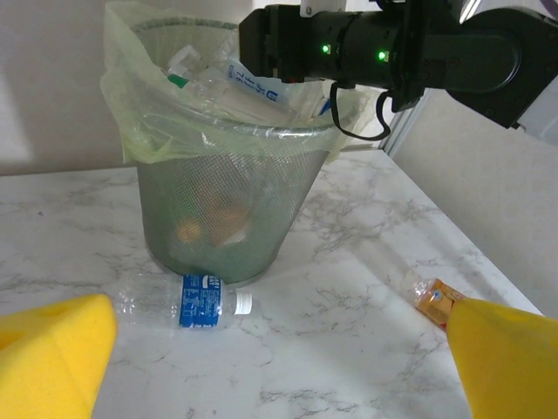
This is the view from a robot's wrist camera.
Output the position of the dark-blue label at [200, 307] relative to the camera: x, y, z in mm, axes x right, y up, z backward.
(-92, -119, -407)
